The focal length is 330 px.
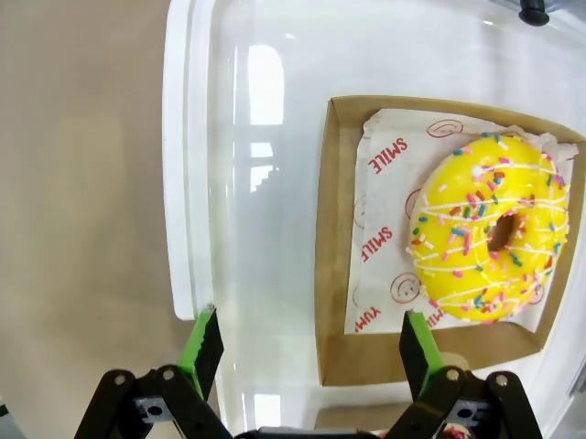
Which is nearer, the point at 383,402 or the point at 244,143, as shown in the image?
the point at 244,143

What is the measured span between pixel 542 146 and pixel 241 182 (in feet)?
0.490

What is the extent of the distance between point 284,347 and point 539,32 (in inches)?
9.25

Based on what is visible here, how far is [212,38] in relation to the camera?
12.3cm

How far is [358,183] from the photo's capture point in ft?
0.495

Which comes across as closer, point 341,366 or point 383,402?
point 341,366

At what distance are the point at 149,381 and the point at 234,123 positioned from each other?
0.362 feet

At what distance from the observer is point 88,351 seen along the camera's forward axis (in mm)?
186

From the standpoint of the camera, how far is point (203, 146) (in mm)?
132

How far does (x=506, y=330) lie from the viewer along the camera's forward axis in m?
0.169

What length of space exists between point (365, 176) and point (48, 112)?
177 mm

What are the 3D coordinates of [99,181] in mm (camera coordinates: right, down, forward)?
(-103, -24, 156)

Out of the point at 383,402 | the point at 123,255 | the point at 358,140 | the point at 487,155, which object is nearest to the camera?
the point at 487,155

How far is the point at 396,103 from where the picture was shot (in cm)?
12.1

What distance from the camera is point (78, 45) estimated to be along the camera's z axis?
0.135m

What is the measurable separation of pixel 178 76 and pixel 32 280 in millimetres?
169

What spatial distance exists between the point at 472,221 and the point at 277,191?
87mm

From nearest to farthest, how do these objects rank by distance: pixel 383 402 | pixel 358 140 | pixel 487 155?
1. pixel 487 155
2. pixel 358 140
3. pixel 383 402

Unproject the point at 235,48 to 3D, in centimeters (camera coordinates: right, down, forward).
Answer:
(-2.5, -7.8, 13.0)

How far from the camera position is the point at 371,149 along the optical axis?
0.483 ft

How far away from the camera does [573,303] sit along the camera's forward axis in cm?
18.0

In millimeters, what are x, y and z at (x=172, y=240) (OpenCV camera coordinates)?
(-52, 6, 137)
